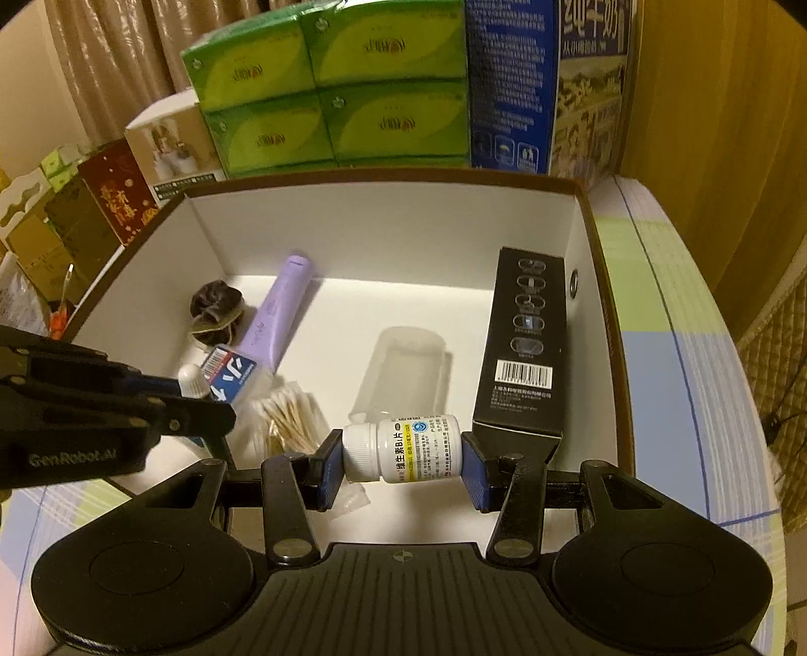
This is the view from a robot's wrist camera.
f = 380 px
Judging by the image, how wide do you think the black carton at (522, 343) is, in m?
0.042
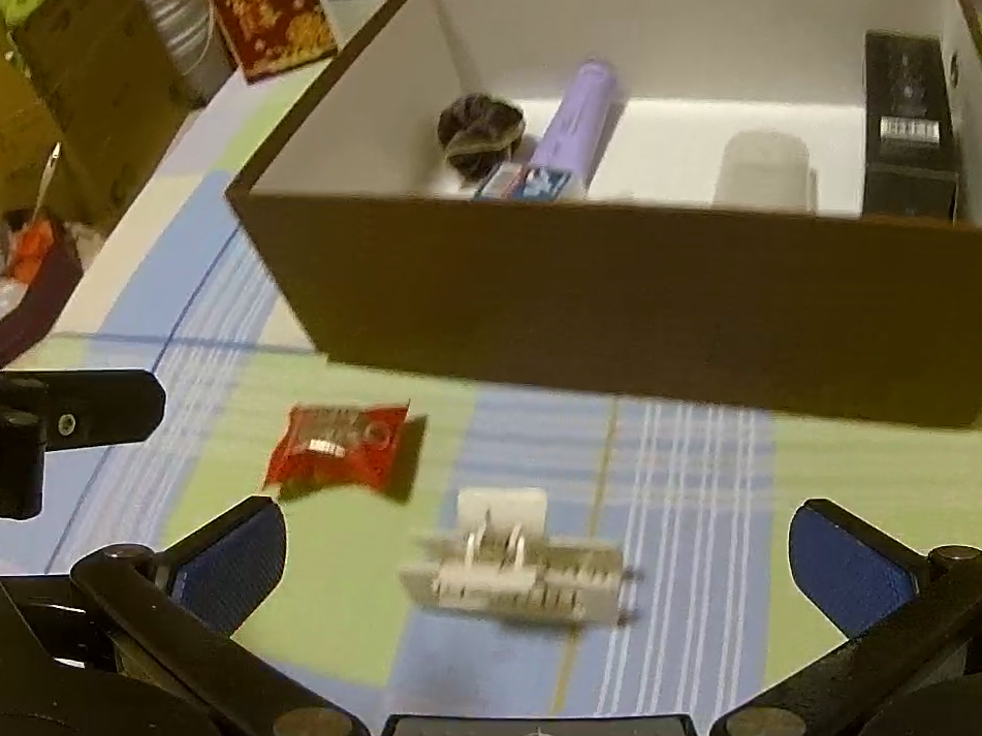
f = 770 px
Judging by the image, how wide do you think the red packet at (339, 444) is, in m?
0.037
